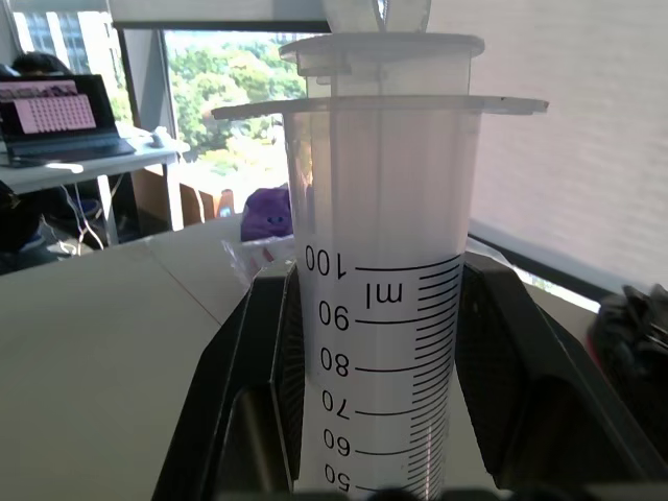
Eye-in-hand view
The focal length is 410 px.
**Question:** Estimate how far the spot at column 357, row 50 lies from the spot at column 402, row 442 in the physical scene. Tell me briefly.
**Answer:** Estimated: 7.6 centimeters.

**Question:** Give the 3D distance separating the spot at column 466, row 219 and the spot at column 403, row 55. Tell me briefly.
**Answer:** It's about 3.1 centimeters.

**Question:** The spot at column 402, row 442 is how far from the camera? Tell me briefly.
**Answer:** The depth is 8.7 centimeters.

**Question:** what is distance between the spot at column 628, row 328 and the spot at column 509, row 336
Tell me briefly.
**Answer:** It comes to 46.4 centimeters.

**Question:** Depth reading at the spot at column 466, row 219? Tell me briefly.
**Answer:** 7.8 centimeters or so.

**Question:** Depth to the spot at column 403, row 55, please. Tell me briefly.
**Answer:** Estimated at 6.6 centimeters.

